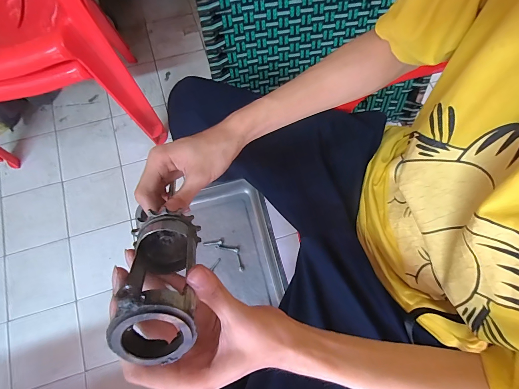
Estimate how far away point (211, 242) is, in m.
0.675
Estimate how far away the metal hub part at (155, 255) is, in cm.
21.0
